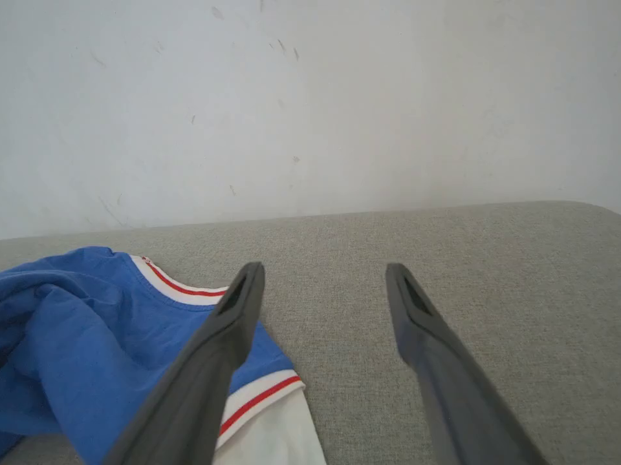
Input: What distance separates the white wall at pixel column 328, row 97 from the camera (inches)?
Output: The white wall at pixel column 328, row 97 sits about 18.1 inches away.
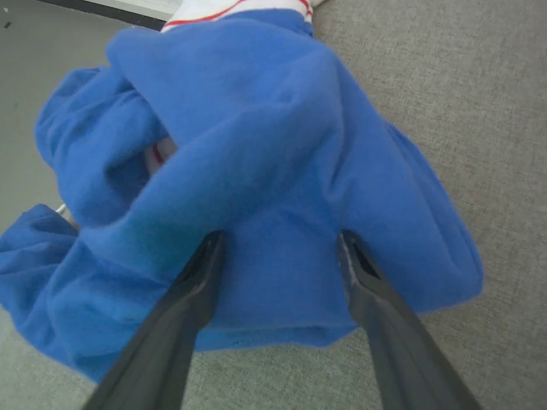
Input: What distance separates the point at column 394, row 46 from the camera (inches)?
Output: The point at column 394, row 46 sits about 7.3 inches away.
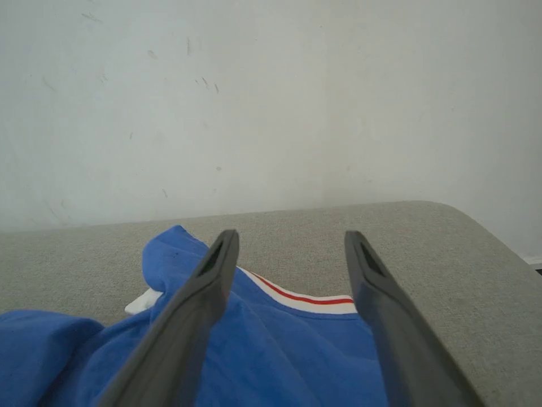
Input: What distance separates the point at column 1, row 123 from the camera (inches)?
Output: The point at column 1, row 123 sits about 21.2 inches away.
